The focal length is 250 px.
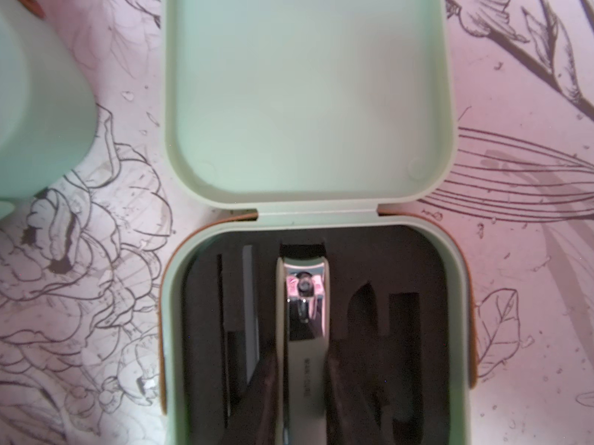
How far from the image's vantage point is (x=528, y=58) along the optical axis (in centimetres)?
11.0

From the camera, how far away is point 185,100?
9.1 centimetres

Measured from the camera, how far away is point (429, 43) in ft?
0.316

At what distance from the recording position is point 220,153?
8.9cm

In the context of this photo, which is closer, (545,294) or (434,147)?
(434,147)

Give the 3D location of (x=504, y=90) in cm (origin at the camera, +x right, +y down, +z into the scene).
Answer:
(9.3, -5.5, 10.9)

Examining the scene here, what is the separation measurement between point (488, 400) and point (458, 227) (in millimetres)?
74

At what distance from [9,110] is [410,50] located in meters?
0.135

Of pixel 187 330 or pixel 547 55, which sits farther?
pixel 547 55

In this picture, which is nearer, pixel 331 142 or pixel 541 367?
pixel 331 142

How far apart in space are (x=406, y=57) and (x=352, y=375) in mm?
108

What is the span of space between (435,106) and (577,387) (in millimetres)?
138

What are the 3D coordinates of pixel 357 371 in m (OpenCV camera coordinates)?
(0.023, 0.054, 0.098)

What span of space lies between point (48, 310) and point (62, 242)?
0.026 metres

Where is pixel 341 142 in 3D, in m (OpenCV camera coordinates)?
(0.016, -0.027, 0.090)

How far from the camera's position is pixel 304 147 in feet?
0.293

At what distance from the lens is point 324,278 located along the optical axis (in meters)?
0.083

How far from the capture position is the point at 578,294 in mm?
114

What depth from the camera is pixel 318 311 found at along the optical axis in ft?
0.271

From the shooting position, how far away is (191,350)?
0.089 meters

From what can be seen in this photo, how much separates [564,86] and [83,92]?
20.4cm
